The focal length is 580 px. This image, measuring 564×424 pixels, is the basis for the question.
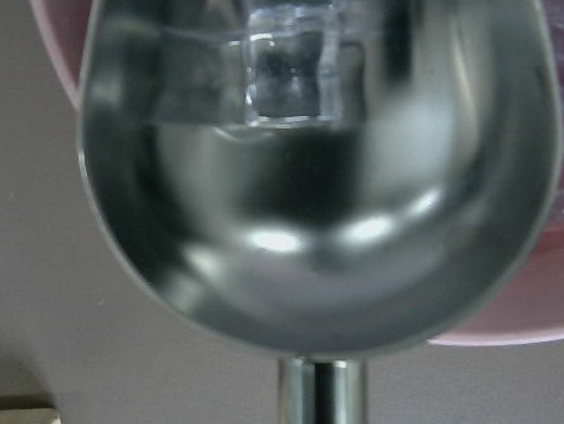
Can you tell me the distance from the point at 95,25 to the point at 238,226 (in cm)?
5.5

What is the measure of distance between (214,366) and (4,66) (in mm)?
145

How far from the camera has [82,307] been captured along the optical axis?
237 millimetres

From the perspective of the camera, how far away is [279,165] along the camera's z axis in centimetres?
13.3

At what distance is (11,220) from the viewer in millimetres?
230

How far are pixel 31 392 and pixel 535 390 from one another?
0.218 m

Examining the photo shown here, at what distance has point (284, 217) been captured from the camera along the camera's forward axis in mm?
131

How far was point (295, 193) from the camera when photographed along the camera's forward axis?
132 millimetres

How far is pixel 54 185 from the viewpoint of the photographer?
22.7cm

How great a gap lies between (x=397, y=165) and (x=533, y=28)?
3.9 cm

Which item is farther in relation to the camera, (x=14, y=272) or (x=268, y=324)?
(x=14, y=272)

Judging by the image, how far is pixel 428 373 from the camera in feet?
0.802

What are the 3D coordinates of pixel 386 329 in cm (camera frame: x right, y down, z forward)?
(2.1, 2.4, 11.5)

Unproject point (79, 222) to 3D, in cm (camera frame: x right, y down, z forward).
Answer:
(-8.2, 0.4, 23.0)

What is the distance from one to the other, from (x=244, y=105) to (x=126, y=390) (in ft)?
0.525

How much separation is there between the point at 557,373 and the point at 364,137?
171mm

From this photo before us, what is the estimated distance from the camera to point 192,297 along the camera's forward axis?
4.80 inches

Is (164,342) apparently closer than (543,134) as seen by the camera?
No

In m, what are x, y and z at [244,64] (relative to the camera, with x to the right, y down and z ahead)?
(-0.009, -0.035, 0.136)

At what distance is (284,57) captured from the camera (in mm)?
137

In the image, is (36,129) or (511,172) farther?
(36,129)
